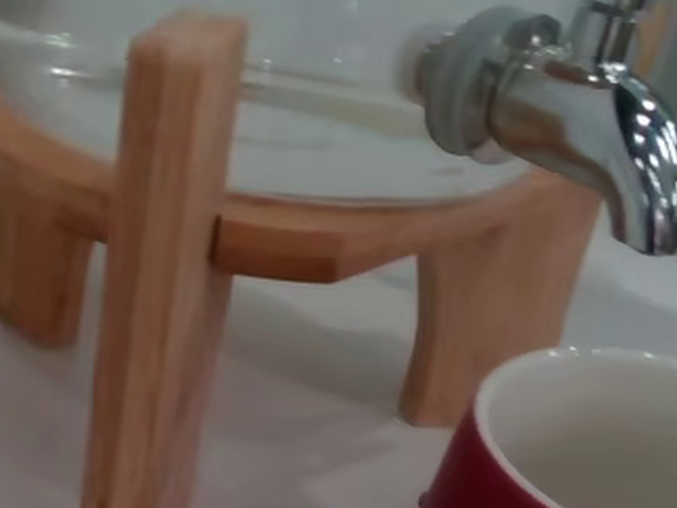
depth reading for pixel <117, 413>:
24.4cm
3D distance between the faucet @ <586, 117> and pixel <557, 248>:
12.3cm
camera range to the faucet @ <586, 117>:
25.1cm
